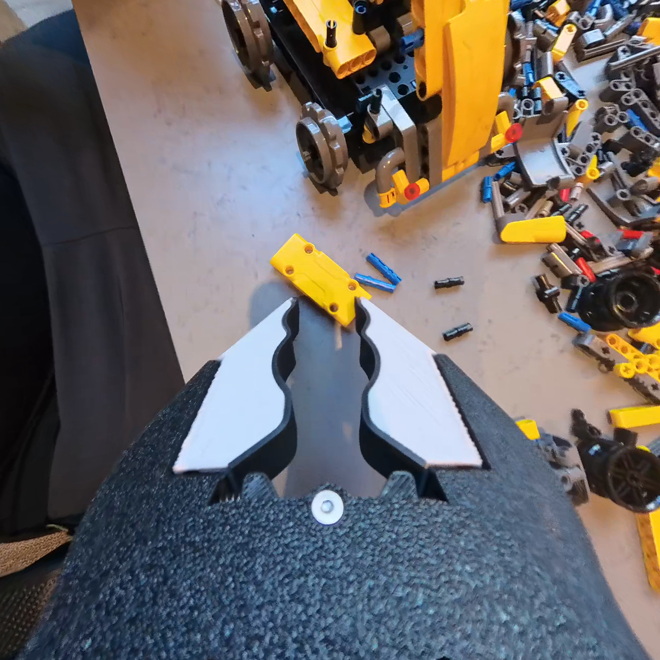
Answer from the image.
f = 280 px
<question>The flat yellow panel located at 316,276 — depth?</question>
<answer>About 15.5 cm from the camera.</answer>
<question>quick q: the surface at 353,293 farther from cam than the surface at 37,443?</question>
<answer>No.</answer>
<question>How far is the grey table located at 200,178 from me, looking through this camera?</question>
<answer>Estimated at 16.7 cm.</answer>
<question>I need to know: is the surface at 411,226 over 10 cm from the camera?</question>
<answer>Yes.</answer>
